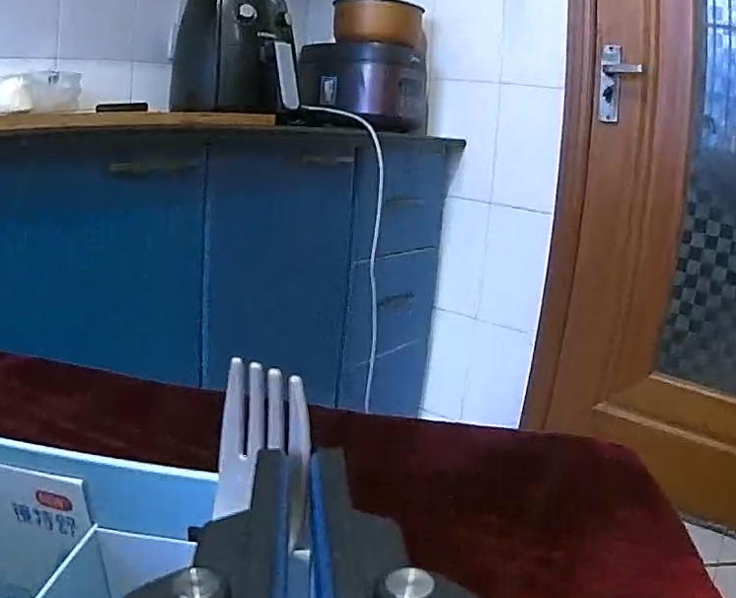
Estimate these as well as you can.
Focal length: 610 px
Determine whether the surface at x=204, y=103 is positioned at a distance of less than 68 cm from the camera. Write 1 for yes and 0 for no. 0
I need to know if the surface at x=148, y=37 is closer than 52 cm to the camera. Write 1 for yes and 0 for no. 0
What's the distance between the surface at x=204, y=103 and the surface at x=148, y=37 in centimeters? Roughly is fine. 32 cm
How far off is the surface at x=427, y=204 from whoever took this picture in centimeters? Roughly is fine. 144 cm
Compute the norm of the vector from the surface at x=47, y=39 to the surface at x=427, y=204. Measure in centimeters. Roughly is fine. 95 cm
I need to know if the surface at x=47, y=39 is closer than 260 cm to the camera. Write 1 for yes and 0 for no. 1
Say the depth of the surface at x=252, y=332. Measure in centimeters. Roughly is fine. 105 cm
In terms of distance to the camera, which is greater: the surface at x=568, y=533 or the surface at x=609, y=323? the surface at x=609, y=323
